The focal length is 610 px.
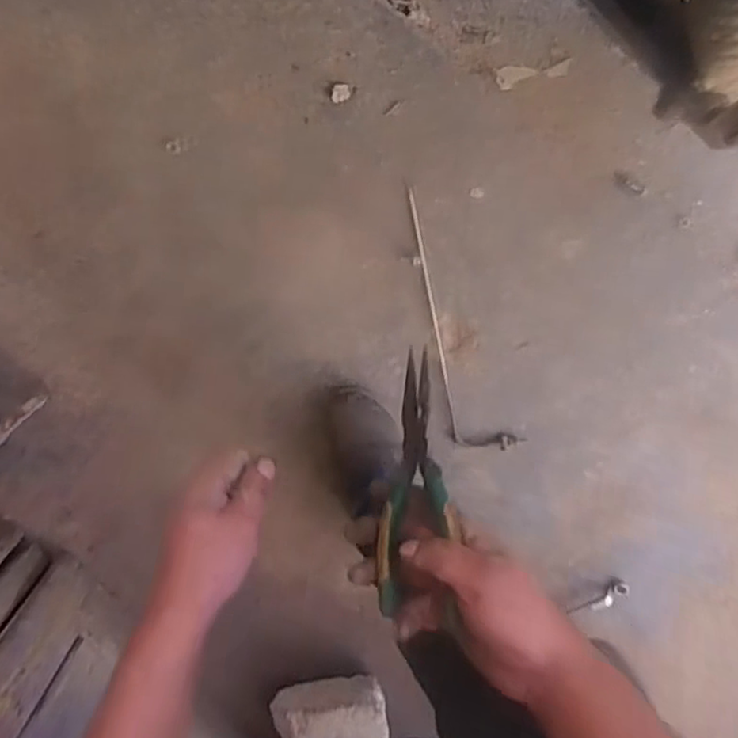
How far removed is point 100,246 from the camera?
0.87 metres

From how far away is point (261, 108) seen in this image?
81.9 centimetres

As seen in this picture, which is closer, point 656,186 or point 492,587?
point 492,587

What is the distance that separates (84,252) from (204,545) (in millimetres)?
598

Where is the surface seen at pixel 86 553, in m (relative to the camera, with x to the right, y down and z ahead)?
(-0.473, 0.299, 1.021)

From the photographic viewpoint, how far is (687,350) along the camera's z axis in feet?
3.15

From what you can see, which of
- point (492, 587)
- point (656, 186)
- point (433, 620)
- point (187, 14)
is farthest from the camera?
point (656, 186)

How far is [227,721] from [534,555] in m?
0.57

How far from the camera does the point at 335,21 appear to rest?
782 mm

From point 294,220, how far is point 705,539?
77.9 centimetres

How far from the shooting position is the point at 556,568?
3.469ft

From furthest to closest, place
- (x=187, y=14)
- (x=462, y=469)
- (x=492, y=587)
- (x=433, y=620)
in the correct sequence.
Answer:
1. (x=462, y=469)
2. (x=187, y=14)
3. (x=433, y=620)
4. (x=492, y=587)

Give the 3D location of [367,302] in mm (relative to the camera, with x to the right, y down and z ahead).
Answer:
(-6, -104, 901)

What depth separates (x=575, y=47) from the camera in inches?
33.13

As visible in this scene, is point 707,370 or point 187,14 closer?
point 187,14

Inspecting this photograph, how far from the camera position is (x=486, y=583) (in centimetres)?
43.7

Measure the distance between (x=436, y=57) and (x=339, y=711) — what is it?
100.0cm

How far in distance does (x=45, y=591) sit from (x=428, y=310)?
73.2 cm

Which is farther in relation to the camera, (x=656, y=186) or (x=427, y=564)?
(x=656, y=186)

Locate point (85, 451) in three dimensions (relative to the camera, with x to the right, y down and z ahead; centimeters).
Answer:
(-46.3, 13.0, 97.2)

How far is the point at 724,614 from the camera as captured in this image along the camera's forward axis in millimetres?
1088

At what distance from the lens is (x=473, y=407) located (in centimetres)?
96.5

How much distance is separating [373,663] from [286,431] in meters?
0.41
